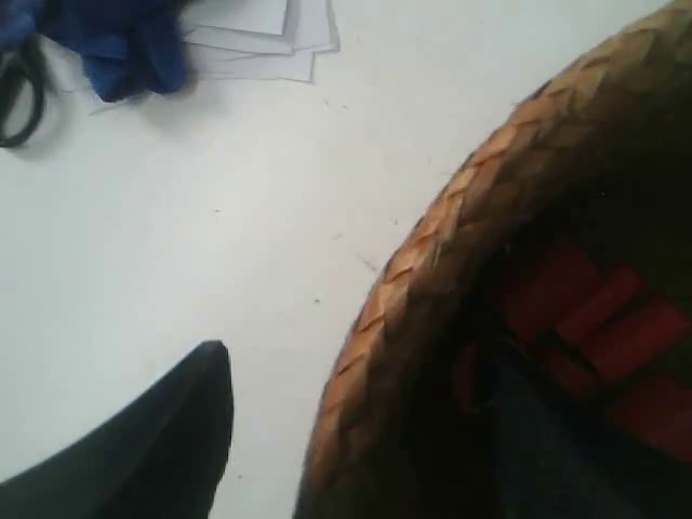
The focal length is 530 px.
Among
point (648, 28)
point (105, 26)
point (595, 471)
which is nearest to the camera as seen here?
point (595, 471)

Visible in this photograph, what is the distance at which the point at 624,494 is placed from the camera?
0.063m

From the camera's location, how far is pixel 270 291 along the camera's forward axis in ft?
1.093

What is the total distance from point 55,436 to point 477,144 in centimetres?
31.9

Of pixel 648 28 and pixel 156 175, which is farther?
pixel 156 175

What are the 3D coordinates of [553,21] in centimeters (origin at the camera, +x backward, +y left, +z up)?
(-33.8, -13.2, 13.5)

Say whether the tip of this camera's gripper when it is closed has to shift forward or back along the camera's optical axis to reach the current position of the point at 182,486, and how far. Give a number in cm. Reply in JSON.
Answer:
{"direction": "back", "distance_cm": 3.1}

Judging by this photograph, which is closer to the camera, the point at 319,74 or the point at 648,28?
the point at 648,28

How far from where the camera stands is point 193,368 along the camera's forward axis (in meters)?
0.100

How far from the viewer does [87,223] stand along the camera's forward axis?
0.335 meters

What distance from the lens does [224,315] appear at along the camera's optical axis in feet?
1.092

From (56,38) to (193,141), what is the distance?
9.3 cm

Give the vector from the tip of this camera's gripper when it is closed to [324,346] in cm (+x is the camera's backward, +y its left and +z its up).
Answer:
(-21.3, 1.4, -3.8)

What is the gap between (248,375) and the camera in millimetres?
332

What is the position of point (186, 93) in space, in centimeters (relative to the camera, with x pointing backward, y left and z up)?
(-33.6, 9.9, 8.9)

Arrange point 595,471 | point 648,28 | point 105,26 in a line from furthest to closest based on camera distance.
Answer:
point 105,26 → point 648,28 → point 595,471

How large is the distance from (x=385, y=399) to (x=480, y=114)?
0.274 metres

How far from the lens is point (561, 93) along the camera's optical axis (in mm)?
94

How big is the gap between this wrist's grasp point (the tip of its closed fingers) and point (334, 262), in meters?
0.215

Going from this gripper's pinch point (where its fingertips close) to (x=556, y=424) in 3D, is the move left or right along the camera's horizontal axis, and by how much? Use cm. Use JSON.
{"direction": "right", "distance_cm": 3.1}

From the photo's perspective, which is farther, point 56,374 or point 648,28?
point 56,374

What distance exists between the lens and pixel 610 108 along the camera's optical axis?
0.313ft

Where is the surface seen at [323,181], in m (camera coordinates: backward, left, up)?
(-0.335, 0.013, 0.034)

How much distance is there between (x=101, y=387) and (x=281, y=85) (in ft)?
0.718

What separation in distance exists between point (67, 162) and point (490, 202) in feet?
1.036

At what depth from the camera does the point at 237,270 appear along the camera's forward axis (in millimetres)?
334

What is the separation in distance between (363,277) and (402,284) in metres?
0.241
